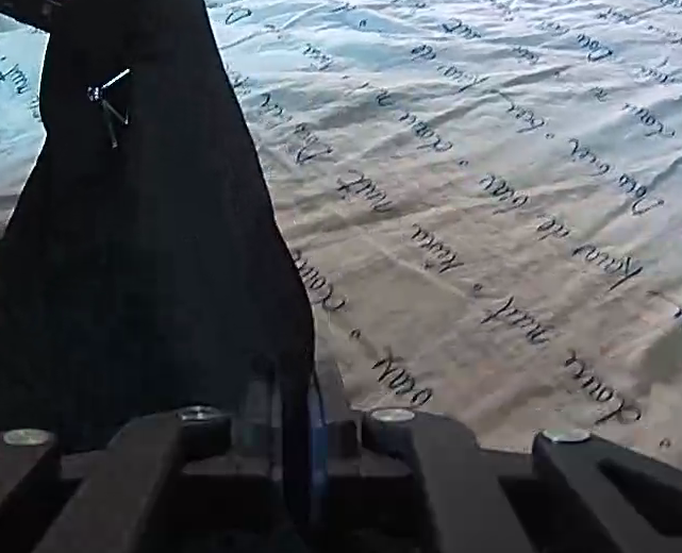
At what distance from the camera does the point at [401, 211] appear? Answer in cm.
The camera is 42.8 centimeters from the point at [401, 211].
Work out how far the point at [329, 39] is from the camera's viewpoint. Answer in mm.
It's 576 millimeters away.
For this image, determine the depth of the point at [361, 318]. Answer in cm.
Maybe 36.6 centimeters.
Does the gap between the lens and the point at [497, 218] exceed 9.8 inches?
yes
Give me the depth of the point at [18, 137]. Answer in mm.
Around 495 millimeters.
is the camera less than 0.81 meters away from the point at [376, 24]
yes
